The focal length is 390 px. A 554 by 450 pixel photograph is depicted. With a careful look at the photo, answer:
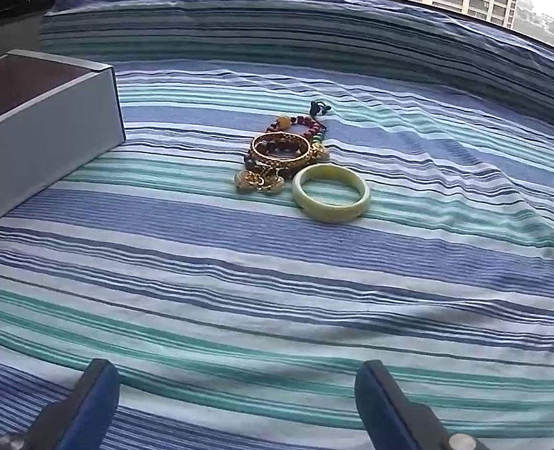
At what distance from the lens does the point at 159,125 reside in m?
0.47

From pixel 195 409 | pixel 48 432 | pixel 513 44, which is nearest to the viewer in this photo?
pixel 48 432

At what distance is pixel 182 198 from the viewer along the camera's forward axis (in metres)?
0.37

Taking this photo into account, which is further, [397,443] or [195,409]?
[195,409]

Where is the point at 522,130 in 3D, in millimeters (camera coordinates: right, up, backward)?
(424, 169, -560)

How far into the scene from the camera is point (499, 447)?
0.648ft

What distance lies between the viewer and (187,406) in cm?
21.5

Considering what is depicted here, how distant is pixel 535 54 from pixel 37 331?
0.87m

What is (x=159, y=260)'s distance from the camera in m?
0.30

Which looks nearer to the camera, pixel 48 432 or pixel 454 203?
pixel 48 432

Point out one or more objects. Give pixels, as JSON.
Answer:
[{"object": "pale green bangle", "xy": [330, 193]}, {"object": "gold bangle", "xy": [281, 147]}]

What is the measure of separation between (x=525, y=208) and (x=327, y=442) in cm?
33.6

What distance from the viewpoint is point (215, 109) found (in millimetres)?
513

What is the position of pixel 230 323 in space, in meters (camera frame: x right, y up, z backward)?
(-0.032, -0.069, -0.264)

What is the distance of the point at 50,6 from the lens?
736 mm

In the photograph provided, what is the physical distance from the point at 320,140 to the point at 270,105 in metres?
0.11

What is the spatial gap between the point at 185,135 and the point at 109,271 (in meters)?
0.22

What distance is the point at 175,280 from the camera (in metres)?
0.29
